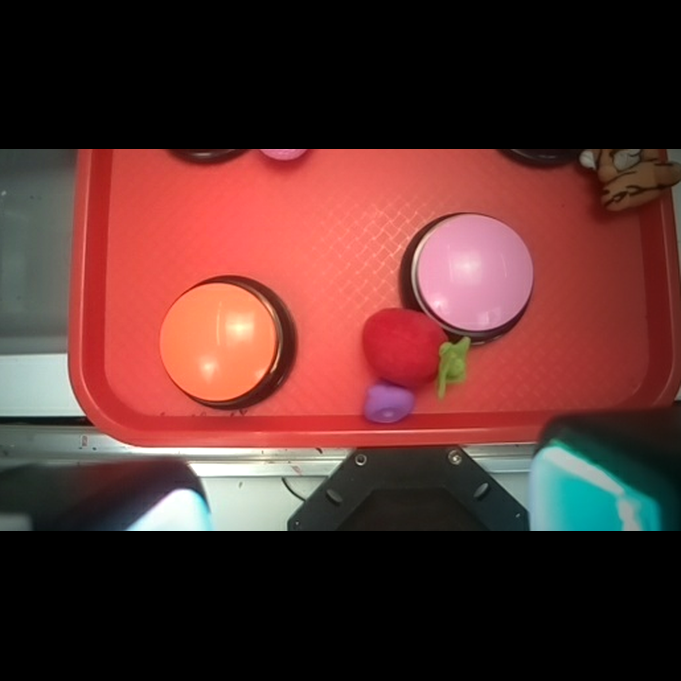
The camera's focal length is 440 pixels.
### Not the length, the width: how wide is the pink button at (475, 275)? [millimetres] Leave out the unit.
76

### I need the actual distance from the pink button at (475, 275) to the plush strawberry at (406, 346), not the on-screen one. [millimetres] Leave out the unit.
60

